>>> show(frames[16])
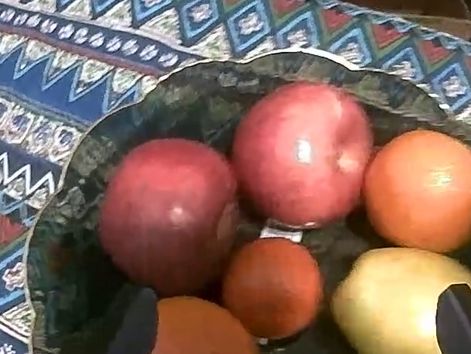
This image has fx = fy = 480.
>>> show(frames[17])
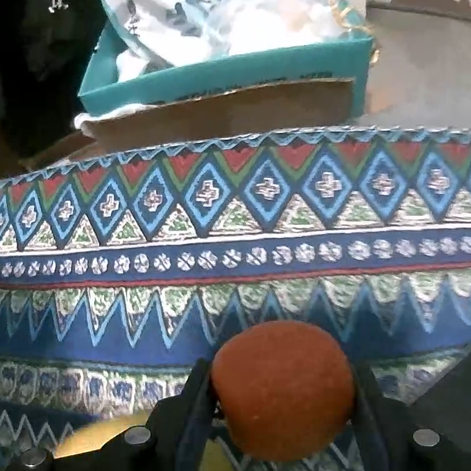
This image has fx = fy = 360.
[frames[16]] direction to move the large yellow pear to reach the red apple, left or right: left
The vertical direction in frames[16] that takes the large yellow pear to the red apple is up.
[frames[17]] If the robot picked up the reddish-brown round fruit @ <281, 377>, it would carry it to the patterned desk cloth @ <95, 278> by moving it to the left in the frame.
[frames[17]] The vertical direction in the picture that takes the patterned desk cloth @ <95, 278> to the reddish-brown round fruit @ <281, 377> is down.
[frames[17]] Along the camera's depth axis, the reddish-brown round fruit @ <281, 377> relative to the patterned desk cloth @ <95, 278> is closer.
